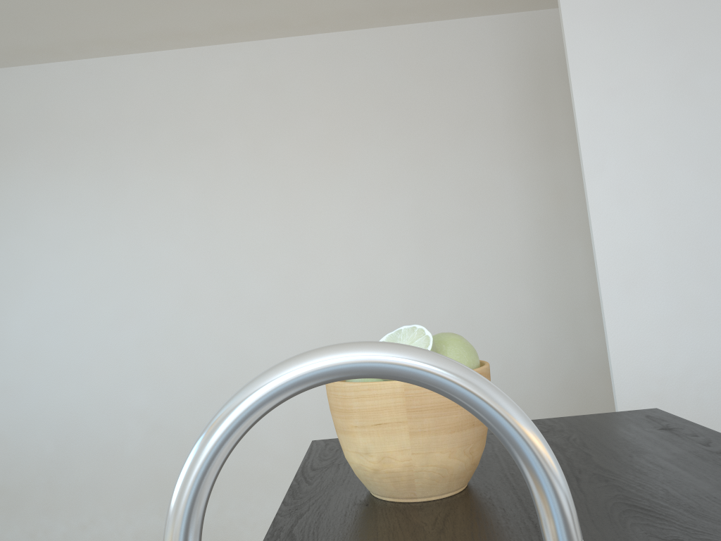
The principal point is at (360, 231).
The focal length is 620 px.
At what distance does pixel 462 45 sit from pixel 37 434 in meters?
3.12

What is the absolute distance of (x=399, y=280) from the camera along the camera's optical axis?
3340mm

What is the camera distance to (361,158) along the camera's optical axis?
342 cm

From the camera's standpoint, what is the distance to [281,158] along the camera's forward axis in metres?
3.44

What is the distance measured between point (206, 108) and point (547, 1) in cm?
196

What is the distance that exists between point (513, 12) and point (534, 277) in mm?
1480

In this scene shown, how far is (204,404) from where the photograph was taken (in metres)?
3.30

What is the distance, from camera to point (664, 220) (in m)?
1.98

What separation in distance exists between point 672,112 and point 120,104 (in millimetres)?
2808

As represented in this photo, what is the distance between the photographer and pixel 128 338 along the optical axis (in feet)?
11.0

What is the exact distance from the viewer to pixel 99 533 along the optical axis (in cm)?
324

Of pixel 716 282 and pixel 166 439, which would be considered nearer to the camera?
pixel 716 282

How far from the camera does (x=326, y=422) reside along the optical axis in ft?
10.7

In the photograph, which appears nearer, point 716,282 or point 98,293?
point 716,282

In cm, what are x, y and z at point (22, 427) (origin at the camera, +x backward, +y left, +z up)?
(-332, 180, -104)

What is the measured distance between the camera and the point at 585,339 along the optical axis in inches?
129

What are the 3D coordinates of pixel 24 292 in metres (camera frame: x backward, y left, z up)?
(-3.40, 1.83, -0.34)

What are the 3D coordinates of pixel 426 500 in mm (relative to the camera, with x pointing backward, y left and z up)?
(-704, -74, -304)

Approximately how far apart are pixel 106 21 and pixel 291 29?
37.2 inches

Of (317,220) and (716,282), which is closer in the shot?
(716,282)

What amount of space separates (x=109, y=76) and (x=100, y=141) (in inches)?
14.9
